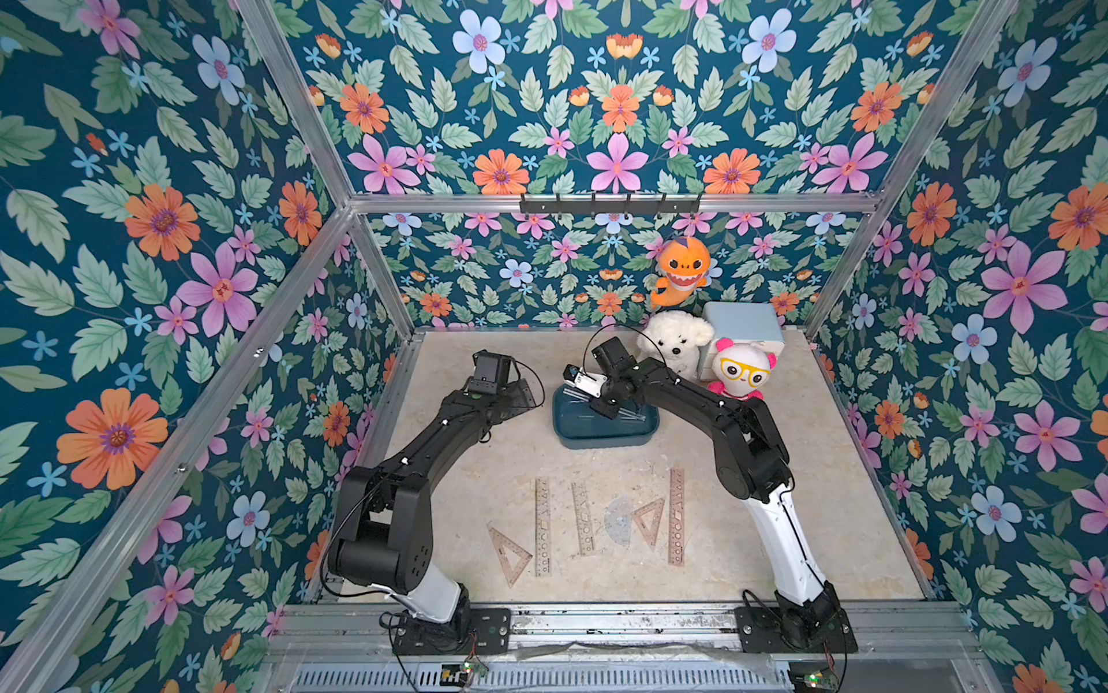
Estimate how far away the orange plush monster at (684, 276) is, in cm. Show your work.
Actual span ≈ 11.0 cm
Edges: (662, 271), (707, 281)
Apparent span = √((707 - 662)² + (281 - 271)²) = 46 px
Focal length ≈ 420 px
Distance = focal length · actual span / apparent span = 420 · 11.0 / 46 = 100.4 cm
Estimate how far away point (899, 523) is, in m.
0.93
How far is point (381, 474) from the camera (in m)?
0.48
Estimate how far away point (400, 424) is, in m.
1.03
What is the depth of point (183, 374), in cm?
59.2
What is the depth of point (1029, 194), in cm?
65.4
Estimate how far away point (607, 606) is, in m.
0.79
